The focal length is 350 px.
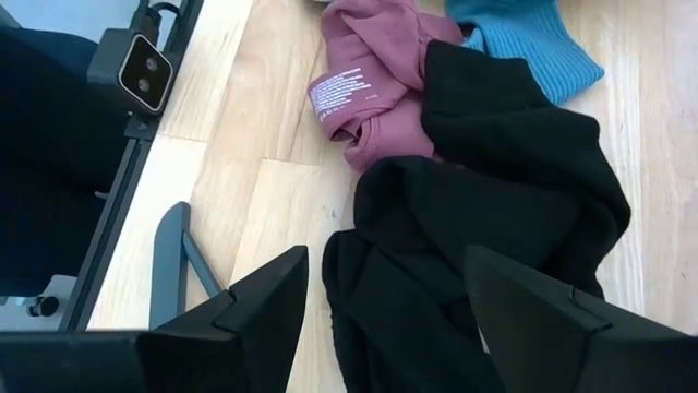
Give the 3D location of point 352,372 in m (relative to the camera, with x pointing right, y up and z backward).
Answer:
(0.002, -0.098, -0.197)

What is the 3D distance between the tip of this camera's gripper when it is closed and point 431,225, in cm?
9.0

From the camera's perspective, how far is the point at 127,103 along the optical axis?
10.01 inches

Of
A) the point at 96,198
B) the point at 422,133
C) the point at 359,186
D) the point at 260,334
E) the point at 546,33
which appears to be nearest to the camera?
the point at 260,334

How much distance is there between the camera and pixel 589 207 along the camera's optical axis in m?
0.203

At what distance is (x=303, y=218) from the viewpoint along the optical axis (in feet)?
0.848

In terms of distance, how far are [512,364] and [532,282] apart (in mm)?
20

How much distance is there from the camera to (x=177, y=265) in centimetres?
24.3

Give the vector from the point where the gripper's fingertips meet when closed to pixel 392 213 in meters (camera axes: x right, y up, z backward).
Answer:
(0.014, 0.010, -0.096)

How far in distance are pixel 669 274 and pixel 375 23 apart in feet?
0.869

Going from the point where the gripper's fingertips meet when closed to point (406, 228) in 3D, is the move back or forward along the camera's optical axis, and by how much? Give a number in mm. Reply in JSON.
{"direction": "forward", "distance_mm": 93}

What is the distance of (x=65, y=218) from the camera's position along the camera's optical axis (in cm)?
56.0

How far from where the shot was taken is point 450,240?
0.627ft

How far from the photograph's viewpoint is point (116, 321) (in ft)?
0.800

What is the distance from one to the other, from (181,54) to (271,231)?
17.6 cm

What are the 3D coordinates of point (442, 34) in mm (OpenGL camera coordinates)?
(69, 122, -261)

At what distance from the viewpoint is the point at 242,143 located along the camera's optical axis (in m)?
0.276

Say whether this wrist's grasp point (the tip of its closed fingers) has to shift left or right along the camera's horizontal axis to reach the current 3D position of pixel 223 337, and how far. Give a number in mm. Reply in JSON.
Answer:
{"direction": "left", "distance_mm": 30}

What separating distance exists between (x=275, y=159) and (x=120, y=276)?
0.458 feet

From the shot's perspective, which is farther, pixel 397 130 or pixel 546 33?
pixel 546 33

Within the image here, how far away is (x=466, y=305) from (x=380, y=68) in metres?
0.165

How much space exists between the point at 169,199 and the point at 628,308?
333 mm

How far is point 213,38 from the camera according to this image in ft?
0.990

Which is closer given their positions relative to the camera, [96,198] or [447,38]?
[447,38]

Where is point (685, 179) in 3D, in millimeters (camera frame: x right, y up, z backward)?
(245, 14, -254)

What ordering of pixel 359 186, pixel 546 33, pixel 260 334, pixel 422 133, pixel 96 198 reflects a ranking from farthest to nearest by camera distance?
pixel 96 198 > pixel 546 33 > pixel 422 133 > pixel 359 186 > pixel 260 334

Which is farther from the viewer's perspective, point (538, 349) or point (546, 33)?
point (546, 33)
